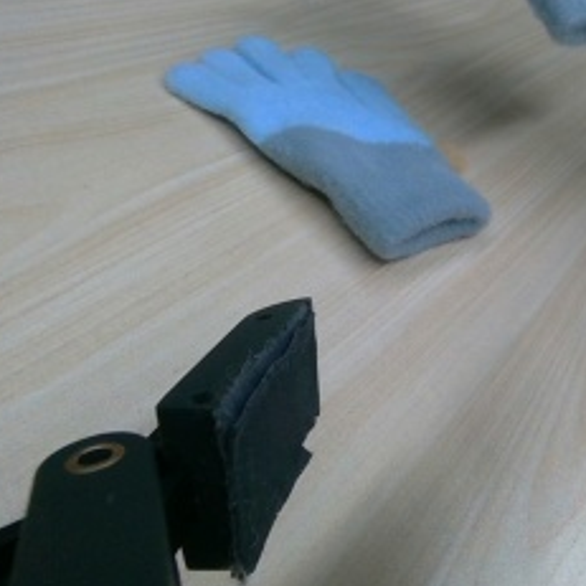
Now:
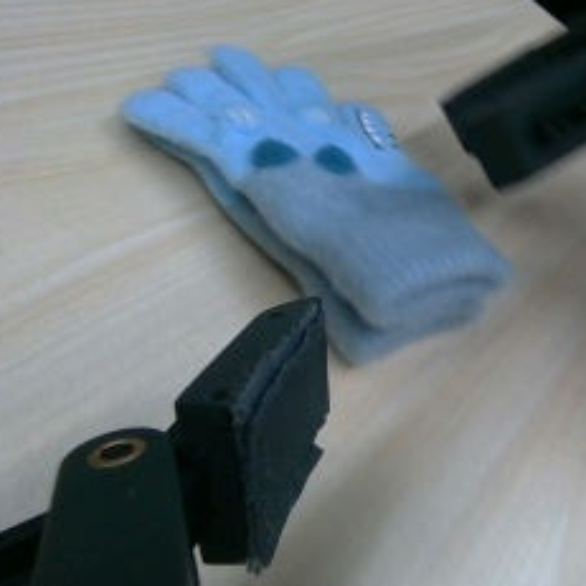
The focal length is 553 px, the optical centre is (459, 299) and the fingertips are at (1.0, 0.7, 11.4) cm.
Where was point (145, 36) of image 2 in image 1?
[177, 28]
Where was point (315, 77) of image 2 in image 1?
[323, 52]
